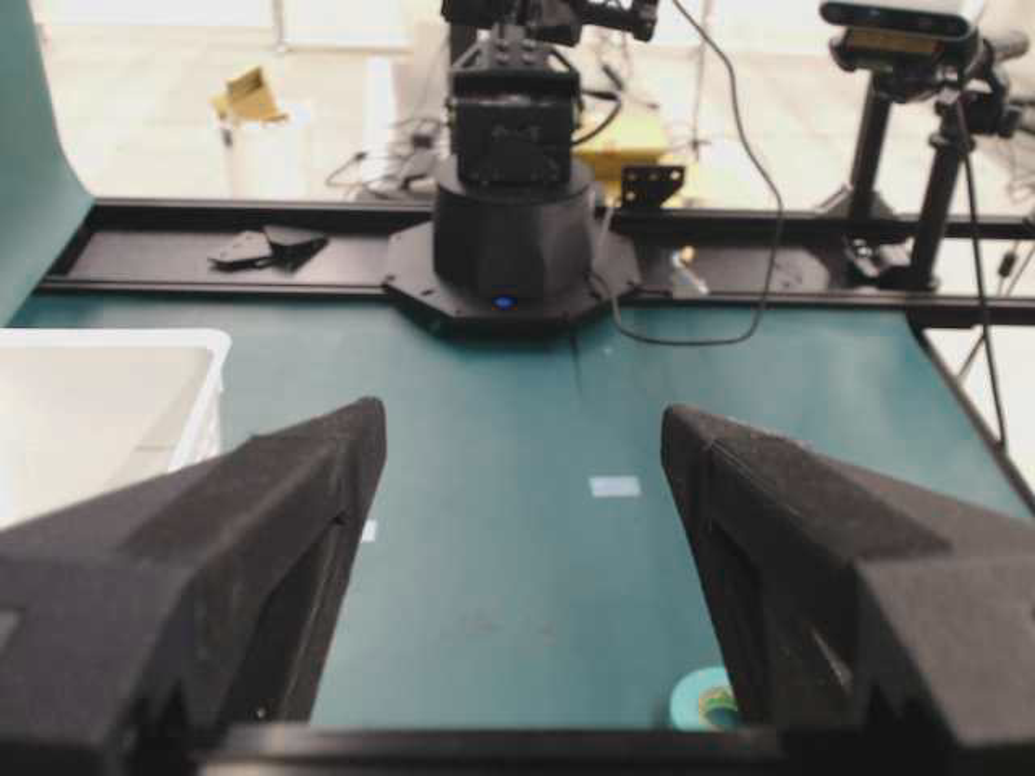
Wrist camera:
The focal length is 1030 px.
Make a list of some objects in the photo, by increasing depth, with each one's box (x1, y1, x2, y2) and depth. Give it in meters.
- white plastic bin: [0, 330, 230, 529], 0.577 m
- black plastic part: [433, 158, 594, 301], 0.822 m
- black plastic part: [385, 225, 640, 335], 0.880 m
- black plastic part: [209, 231, 273, 272], 0.942 m
- black plastic part: [264, 225, 330, 272], 0.943 m
- black plastic part: [621, 165, 686, 210], 1.020 m

